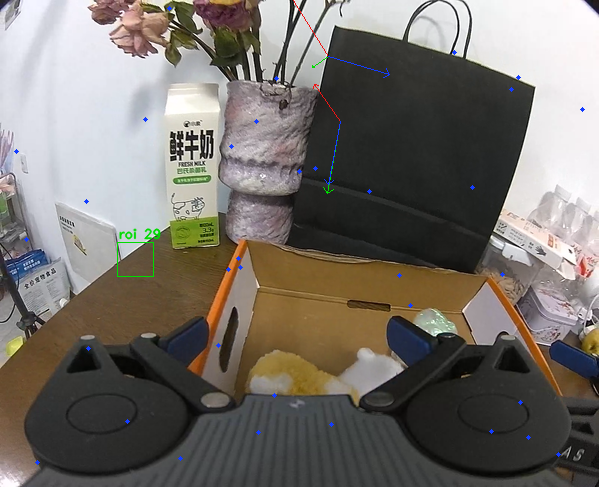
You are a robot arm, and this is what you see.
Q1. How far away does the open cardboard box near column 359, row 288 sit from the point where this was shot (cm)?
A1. approx. 33.2 cm

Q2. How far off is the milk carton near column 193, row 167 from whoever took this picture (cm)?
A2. approx. 33.5 cm

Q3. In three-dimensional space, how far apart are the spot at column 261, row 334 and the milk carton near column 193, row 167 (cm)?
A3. approx. 22.6 cm

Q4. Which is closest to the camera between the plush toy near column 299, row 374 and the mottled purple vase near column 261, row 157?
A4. the plush toy

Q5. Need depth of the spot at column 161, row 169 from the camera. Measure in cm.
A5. approx. 54.6 cm

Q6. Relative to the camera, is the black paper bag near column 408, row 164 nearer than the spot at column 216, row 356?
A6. no

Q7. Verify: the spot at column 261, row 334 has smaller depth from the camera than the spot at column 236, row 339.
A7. no

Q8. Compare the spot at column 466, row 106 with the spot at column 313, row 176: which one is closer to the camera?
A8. the spot at column 466, row 106

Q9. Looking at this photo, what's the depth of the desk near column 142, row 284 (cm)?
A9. approx. 31.5 cm

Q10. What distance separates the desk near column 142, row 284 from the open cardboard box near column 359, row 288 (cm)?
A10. approx. 27.3 cm

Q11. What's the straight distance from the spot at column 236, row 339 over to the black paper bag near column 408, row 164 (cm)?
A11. approx. 26.3 cm

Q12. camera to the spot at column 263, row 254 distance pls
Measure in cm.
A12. approx. 31.3 cm

